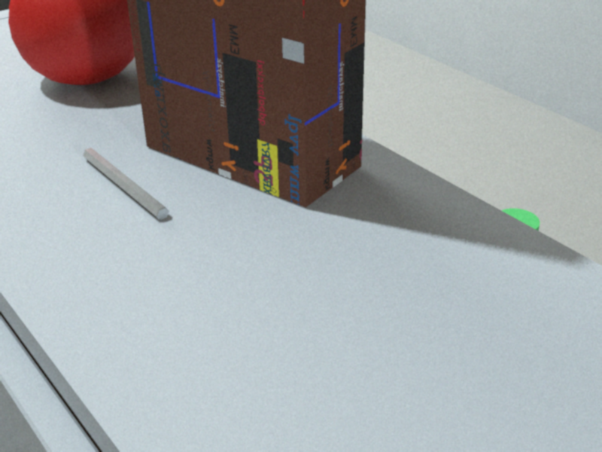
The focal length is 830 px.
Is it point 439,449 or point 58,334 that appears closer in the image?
point 439,449

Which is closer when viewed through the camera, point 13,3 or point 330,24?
point 330,24

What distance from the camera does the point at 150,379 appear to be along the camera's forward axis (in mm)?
244

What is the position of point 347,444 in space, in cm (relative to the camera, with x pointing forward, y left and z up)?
(22.2, -1.2, -5.8)

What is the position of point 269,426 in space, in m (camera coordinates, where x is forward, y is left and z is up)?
(0.228, 0.009, -0.055)

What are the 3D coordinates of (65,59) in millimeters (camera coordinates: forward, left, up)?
(390, 110, 78)

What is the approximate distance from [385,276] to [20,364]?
4.90 inches

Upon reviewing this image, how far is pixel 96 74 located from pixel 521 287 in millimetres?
232

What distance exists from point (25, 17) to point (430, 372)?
0.845 feet

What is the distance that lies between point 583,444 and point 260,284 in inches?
4.48

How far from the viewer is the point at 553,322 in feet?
0.861

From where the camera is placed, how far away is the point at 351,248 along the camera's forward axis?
0.298 meters

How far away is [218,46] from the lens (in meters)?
0.309

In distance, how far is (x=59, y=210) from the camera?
32.3cm

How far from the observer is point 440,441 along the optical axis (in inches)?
8.78

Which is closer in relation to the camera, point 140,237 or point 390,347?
point 390,347

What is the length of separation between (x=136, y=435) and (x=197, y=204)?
0.118m

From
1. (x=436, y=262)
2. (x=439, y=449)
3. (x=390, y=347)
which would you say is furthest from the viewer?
(x=436, y=262)

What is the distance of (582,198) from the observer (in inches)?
34.57

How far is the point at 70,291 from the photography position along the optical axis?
11.03 inches

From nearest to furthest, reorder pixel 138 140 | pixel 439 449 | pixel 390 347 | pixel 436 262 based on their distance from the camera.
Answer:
pixel 439 449 → pixel 390 347 → pixel 436 262 → pixel 138 140

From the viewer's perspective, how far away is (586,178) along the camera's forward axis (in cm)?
91.2

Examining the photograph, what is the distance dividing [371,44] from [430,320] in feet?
3.384
